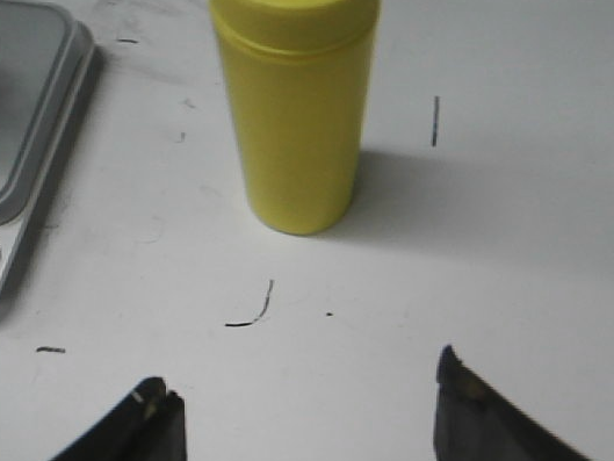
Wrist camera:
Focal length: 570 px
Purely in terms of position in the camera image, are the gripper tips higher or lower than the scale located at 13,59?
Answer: Lower.
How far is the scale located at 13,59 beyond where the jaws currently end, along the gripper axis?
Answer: 24.8 cm.
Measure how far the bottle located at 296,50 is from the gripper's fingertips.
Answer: 13.3 cm.
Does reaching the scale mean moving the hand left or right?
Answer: Left.
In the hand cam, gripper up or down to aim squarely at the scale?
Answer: Up.
